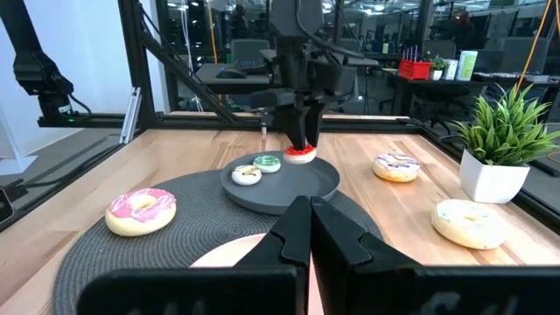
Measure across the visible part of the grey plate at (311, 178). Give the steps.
Physical size ≈ 18.8 cm
Edge pixels: (221, 182), (339, 182)
Apparent size = 339 - 221 = 118 px
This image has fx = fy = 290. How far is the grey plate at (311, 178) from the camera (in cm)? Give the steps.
Depth = focal length · physical size / apparent size = 290 · 18.8 / 118 = 46.2 cm
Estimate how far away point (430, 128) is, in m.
0.762
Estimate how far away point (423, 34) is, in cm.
336.3
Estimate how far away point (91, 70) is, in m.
2.752
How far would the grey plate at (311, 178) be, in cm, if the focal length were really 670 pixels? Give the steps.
Depth = focal length · physical size / apparent size = 670 · 18.8 / 118 = 106.7 cm
